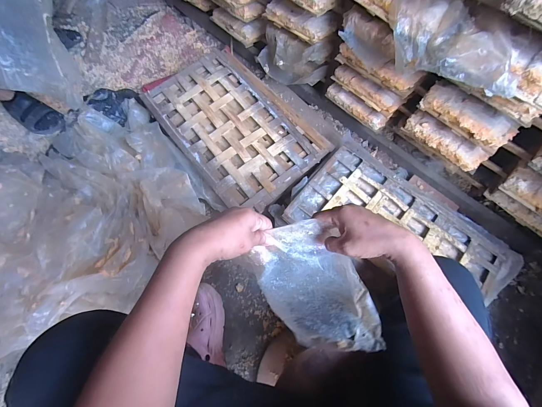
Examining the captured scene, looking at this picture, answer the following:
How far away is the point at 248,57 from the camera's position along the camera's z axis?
109.1 cm

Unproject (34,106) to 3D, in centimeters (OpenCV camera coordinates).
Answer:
(-85.7, -35.0, 94.5)

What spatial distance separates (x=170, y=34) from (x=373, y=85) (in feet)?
3.179

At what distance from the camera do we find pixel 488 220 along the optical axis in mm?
841

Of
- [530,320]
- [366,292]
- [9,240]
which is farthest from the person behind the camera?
[530,320]

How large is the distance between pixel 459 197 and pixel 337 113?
0.516m

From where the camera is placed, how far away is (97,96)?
93.4cm

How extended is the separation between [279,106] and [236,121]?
0.154 meters

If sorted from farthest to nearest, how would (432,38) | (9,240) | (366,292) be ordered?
(9,240) > (432,38) > (366,292)

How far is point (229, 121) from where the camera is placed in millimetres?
853

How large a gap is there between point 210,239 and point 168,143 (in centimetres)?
64.2

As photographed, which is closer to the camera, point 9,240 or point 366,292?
point 366,292

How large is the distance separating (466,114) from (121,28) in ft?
4.621

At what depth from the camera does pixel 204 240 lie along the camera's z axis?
29.8 centimetres

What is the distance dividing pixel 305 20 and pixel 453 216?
0.713 m

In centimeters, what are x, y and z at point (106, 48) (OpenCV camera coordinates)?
(-70.7, -66.3, 111.9)

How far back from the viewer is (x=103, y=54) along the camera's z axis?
1.105 m

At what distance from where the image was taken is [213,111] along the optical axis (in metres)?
0.870

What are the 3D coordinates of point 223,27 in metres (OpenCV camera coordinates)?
(-0.185, -0.689, 1.023)

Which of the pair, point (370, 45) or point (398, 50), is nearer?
point (398, 50)

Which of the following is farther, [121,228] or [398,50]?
[121,228]

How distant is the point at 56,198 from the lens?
0.670m

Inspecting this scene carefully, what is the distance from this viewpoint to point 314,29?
768 mm
